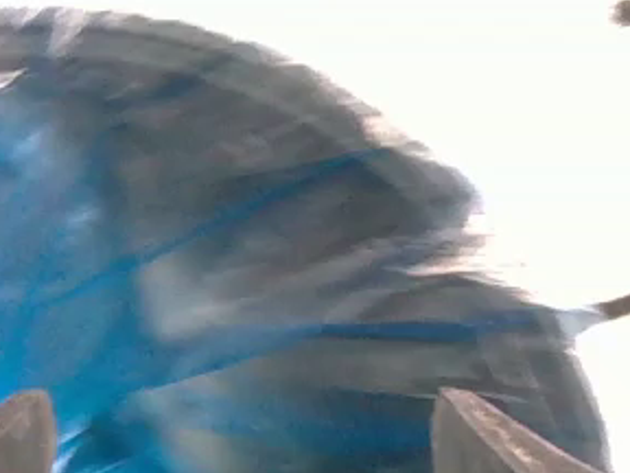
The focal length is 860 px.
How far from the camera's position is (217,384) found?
22.9cm

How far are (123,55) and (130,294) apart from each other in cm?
6.6

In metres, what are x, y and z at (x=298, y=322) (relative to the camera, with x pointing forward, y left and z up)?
(0.208, 0.004, -0.021)

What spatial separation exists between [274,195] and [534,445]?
3.68 inches

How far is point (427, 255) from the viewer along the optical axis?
0.191m

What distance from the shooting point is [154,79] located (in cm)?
17.7

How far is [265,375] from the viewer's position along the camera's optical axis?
22.1cm

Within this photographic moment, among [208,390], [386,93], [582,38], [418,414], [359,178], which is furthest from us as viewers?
[582,38]

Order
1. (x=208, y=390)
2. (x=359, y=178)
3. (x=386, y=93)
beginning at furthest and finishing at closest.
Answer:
(x=386, y=93) > (x=208, y=390) > (x=359, y=178)

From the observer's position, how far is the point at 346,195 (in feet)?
0.624

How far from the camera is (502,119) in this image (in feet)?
1.595

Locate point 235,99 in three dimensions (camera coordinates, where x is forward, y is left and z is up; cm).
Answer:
(17.9, 1.7, 2.8)

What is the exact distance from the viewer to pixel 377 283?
0.647ft

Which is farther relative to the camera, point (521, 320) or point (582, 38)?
point (582, 38)

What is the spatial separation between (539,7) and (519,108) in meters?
0.059

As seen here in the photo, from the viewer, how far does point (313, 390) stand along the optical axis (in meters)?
0.217

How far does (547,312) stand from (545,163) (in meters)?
0.314

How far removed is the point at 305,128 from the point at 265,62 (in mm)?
16

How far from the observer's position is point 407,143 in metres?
0.182

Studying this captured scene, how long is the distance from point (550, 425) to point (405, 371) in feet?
0.114

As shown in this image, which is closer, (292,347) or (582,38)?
(292,347)

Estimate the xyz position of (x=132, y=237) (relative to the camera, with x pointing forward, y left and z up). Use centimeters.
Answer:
(20.1, 4.3, 0.0)

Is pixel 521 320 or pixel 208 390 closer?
pixel 521 320
